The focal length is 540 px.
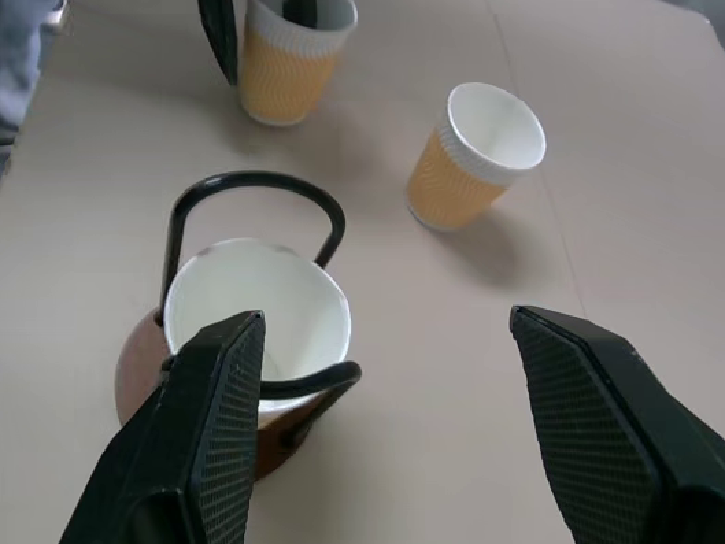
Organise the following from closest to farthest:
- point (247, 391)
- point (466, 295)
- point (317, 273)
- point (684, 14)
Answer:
point (247, 391), point (317, 273), point (466, 295), point (684, 14)

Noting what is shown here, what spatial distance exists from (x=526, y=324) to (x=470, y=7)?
22.56 inches

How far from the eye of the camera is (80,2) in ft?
1.224

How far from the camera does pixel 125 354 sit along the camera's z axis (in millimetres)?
268

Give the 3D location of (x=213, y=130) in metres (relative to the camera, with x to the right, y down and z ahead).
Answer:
(-0.103, -0.097, 0.365)

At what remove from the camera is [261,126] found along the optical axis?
1.259 feet

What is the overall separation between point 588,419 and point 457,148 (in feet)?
0.924

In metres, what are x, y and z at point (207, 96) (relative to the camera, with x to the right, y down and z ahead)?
(-0.110, -0.125, 0.376)

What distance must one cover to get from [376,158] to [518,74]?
232 millimetres

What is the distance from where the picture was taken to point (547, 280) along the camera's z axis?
0.425 metres

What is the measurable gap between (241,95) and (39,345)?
212mm

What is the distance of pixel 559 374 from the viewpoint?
8.6 cm

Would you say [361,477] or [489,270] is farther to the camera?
[489,270]

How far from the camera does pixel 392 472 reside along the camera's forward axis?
0.983 ft

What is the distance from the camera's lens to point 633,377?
75mm

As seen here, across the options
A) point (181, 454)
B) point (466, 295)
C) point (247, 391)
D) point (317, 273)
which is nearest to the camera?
point (181, 454)

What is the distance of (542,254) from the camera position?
43.6cm

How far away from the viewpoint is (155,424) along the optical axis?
0.068 meters

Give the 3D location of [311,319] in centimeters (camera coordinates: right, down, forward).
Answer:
(-2.1, 2.0, 22.6)

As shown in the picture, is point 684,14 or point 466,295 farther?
point 684,14

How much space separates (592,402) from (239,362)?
5.1 centimetres

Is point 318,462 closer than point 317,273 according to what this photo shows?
No

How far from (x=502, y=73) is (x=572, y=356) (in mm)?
517
